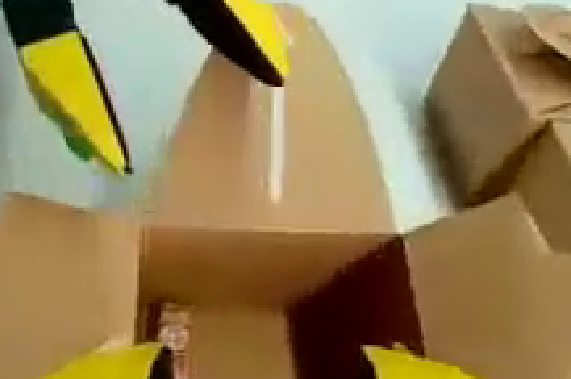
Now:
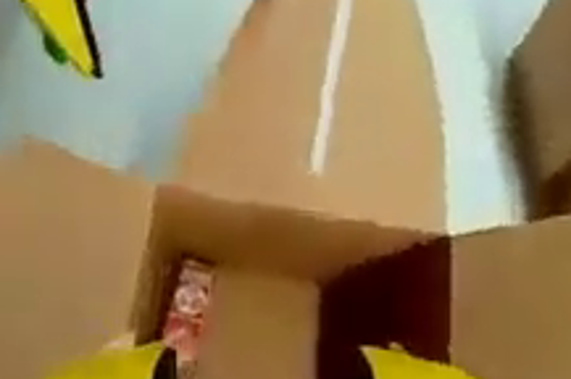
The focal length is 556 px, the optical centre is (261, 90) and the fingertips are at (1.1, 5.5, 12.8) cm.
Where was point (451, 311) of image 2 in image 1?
[414, 298]
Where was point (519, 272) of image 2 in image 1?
[467, 251]
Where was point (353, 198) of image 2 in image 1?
[310, 217]
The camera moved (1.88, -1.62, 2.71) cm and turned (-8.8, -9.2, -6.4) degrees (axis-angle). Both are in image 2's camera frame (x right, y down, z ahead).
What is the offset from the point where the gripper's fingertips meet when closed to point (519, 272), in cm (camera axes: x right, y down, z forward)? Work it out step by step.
Same point in image 1: (467, 251)
Lens distortion: noticeable, but triangulation still works here
Corrected for the turn = (467, 251) rotated by (8.8, 9.2, 6.4) degrees = (550, 197)
Parallax in y = 197 - 272 = -75 px
Pixels from centre = 197 - 90 = 107 px
Depth = (focal length * move down - pixels from centre * move ahead) / parallax = (556 * (-1.62) - 107 * 2.71) / (-75) = (-900.72 - 289.97) / (-75) = -1190.69 / (-75) = 15.9 cm
Right of the camera: about 8.3 cm
Down from the camera: about 5.9 cm
From the fingertips = (right, down, depth) - fingertips = (8.3, 5.9, 15.9) - (1.1, 5.5, 12.8) = (7.2, 0.4, 3.1) cm
Is that point where the fingertips would close? no
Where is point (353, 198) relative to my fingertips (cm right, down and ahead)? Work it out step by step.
Same point in image 1: (310, 217)
Lens distortion: small
Corrected for the turn = (310, 217) rotated by (8.8, 9.2, 6.4) degrees = (390, 141)
Parallax in y = 141 - 198 = -57 px
Pixels from centre = 141 - 90 = 51 px
Depth = (focal length * move down - pixels from centre * move ahead) / parallax = (556 * (-1.62) - 51 * 2.71) / (-57) = (-900.72 - 138.21) / (-57) = -1038.93 / (-57) = 18.2 cm
Right of the camera = (x - centre x) * depth / focal length = (353 - 261) * 18.2 / 556 = 3.0 cm
Down from the camera = (y - centre y) * depth / focal length = (198 - 90) * 18.2 / 556 = 3.5 cm
From the fingertips = (right, down, depth) - fingertips = (3.0, 3.5, 18.2) - (1.1, 5.5, 12.8) = (1.9, -2.0, 5.4) cm
Is that point where the fingertips would close? no
